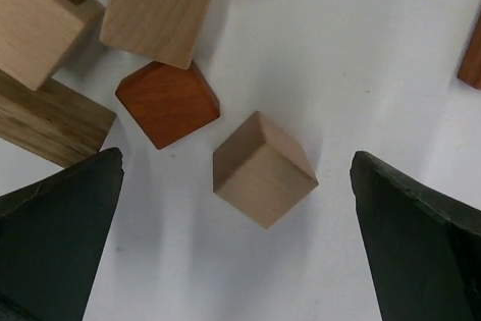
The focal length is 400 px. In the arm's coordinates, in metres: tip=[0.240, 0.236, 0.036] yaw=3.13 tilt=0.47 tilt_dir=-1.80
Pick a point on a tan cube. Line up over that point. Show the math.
Tan cube: at (158, 3)
Where the gripper would land: (234, 151)
Gap right in the picture ~ -0.023 m
Gap up in the picture ~ 0.058 m
Picture right, in the arm's axes = (cos(yaw), sin(yaw)) = (cos(3.13), sin(3.13)) = (-1.000, 0.012)
Picture up, in the arm's axes = (-sin(yaw), cos(yaw)) = (-0.012, -1.000)
Move = gap right * picture right + gap up * picture up = -0.023 * (-1.000, 0.012) + 0.058 * (-0.012, -1.000) = (0.022, -0.058) m
New position = tip + move = (0.240, 0.236) + (0.022, -0.058) = (0.262, 0.178) m
Distance to move = sqrt(0.022**2 + (-0.058)**2) = 0.062 m
Lined up before the move (within 0.02 m)? 0.062 >= 0.02, so no
